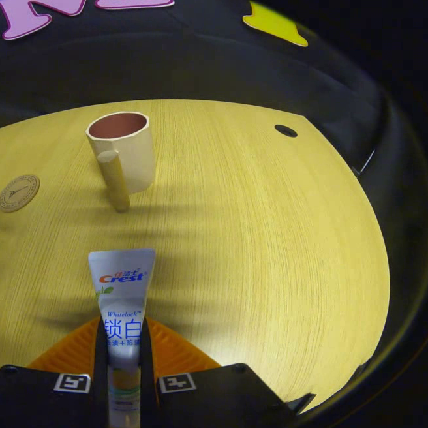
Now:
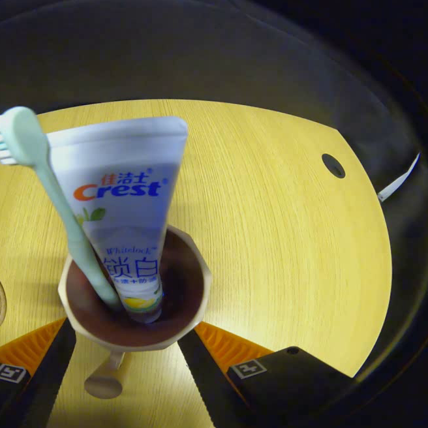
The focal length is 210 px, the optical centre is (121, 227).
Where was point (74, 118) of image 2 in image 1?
[102, 110]
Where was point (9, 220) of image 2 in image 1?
[52, 155]
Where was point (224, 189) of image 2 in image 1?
[188, 136]
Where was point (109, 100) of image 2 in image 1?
[125, 100]
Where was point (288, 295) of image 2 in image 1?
[239, 187]
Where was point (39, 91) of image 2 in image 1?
[76, 93]
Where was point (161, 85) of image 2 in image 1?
[157, 89]
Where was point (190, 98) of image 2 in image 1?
[178, 98]
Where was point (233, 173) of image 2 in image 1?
[196, 130]
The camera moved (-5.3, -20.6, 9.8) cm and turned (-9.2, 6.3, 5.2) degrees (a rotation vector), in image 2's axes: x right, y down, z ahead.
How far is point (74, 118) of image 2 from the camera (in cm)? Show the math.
Match in image 1: (102, 110)
Lens distortion: too large to triangulate
Depth by eye ≈ 31.4 cm
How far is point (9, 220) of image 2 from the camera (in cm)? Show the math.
Match in image 1: (52, 155)
Lens distortion: too large to triangulate
Depth by eye ≈ 25.2 cm
